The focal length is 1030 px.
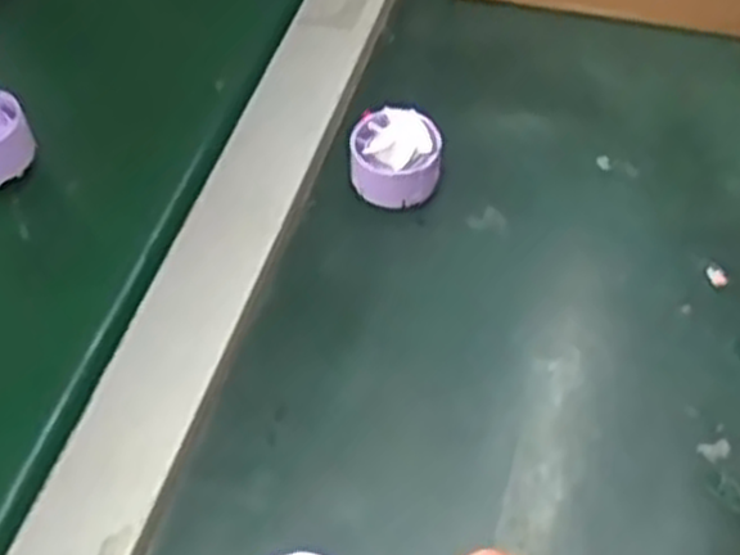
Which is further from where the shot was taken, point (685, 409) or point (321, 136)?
point (321, 136)

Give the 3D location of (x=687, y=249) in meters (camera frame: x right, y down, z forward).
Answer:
(0.159, -0.014, 0.512)

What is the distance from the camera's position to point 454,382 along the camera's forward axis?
0.465 metres

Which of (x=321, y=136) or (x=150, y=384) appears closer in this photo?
(x=150, y=384)

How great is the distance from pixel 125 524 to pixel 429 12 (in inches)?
14.02

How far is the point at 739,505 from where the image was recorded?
42.4 cm

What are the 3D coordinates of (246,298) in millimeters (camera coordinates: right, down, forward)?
(-59, 10, 491)

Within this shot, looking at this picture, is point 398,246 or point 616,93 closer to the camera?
point 398,246

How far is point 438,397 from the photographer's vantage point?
0.460m

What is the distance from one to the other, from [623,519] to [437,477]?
7.9 cm

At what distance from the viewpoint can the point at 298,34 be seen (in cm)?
61.0

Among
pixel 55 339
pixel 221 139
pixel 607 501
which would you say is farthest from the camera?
pixel 221 139

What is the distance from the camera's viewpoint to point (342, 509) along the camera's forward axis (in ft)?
1.415

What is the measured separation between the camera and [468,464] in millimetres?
441

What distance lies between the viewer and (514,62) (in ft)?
1.963

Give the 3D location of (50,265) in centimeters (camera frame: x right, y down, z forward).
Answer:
(-16.4, -0.6, 52.9)

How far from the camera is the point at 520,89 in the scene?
58.4cm

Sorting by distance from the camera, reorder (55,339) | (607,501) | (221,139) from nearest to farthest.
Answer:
(607,501)
(55,339)
(221,139)

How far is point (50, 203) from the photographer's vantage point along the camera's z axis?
549 mm

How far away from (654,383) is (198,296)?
21.7 cm

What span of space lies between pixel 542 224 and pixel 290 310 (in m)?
0.138

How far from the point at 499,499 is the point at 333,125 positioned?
0.230m

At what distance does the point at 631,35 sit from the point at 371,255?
0.220 metres
